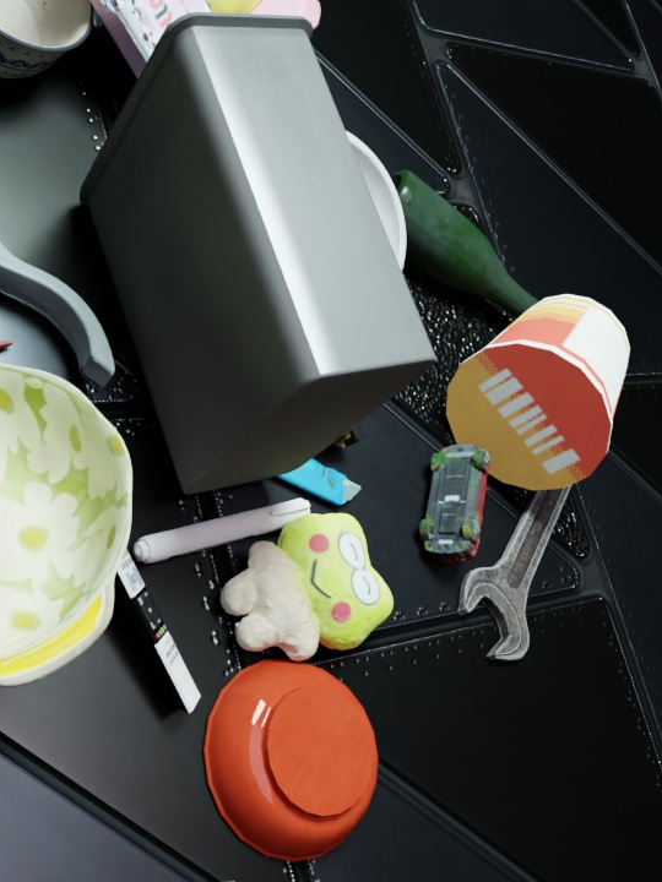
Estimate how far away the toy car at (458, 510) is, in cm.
82.4
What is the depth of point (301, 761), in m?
0.667
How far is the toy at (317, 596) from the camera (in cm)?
72.2
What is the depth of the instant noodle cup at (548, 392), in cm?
87.7
